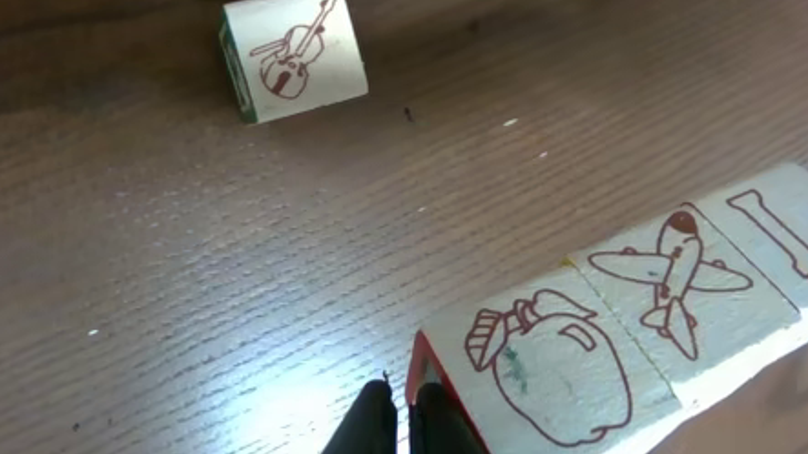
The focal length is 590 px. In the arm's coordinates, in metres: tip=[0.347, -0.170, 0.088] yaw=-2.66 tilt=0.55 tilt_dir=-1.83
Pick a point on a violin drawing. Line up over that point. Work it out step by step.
Violin drawing: pixel (289, 53)
Spot straight below the gripper: (283, 294)
Offset right in the picture ≈ -0.005 m
Offset up in the picture ≈ 0.067 m
Picture right, in the arm's axes = (cos(yaw), sin(yaw)) = (cos(-2.66), sin(-2.66)) = (-0.886, -0.463)
Picture up, in the arm's axes = (-sin(yaw), cos(yaw)) = (0.463, -0.886)
Move = offset right × picture right + offset up × picture up = -0.005 × (-0.886, -0.463) + 0.067 × (0.463, -0.886) = (0.035, -0.057) m
Target = tip + move = (0.347, -0.170) + (0.035, -0.057) = (0.382, -0.227) m
Distance to move = √(0.035² + (-0.057)²) = 0.067 m
Lined up before moving (within 0.02 m)? 0.067 ≥ 0.02, so no
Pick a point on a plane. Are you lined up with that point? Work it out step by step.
Plane: pixel (670, 268)
Spot straight below the gripper: (283, 294)
Offset right in the picture ≈ 0.046 m
Offset up in the picture ≈ 0.022 m
Picture right, in the arm's axes = (cos(yaw), sin(yaw)) = (cos(-2.66), sin(-2.66)) = (-0.886, -0.463)
Picture up, in the arm's axes = (-sin(yaw), cos(yaw)) = (0.463, -0.886)
Move = offset right × picture right + offset up × picture up = 0.046 × (-0.886, -0.463) + 0.022 × (0.463, -0.886) = (-0.031, -0.041) m
Target = tip + move = (0.347, -0.170) + (-0.031, -0.041) = (0.316, -0.211) m
Distance to move = √((-0.031)² + (-0.041)²) = 0.051 m
Lined up (within 0.02 m)? 0.051 ≥ 0.02, so no
